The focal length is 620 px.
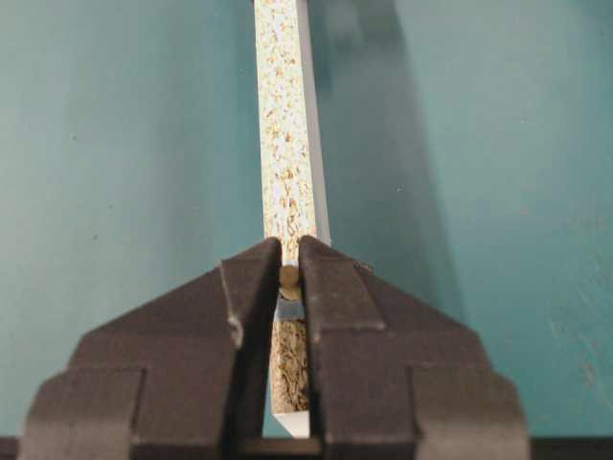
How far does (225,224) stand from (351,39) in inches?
3.67

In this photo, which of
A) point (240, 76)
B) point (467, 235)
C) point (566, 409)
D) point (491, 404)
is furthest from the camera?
point (240, 76)

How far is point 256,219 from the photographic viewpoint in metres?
0.226

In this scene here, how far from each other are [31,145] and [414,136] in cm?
15.8

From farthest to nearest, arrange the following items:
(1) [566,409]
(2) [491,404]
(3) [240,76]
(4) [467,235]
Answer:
(3) [240,76] > (4) [467,235] > (1) [566,409] > (2) [491,404]

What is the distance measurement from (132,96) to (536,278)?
0.576ft

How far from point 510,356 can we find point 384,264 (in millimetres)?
49

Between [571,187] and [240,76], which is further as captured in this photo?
[240,76]

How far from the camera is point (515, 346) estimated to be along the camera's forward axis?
0.190 meters

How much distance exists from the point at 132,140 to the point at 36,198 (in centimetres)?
4.5

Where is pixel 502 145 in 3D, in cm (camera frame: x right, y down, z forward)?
(7.1, -3.3, 22.1)

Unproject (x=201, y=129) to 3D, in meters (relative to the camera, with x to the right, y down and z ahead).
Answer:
(-0.040, -0.043, 0.248)

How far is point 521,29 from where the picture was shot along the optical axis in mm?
240

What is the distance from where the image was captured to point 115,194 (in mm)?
243

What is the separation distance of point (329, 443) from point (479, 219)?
149mm

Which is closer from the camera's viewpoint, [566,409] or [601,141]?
[566,409]

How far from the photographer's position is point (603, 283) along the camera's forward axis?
0.194 m

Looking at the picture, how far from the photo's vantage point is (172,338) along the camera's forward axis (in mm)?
92

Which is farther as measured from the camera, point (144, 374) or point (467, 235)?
point (467, 235)

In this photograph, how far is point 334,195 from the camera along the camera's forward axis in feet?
0.736

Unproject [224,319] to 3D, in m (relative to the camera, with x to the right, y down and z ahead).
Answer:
(-0.012, 0.013, 0.100)

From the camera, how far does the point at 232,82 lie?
255 mm

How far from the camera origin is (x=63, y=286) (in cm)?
23.0
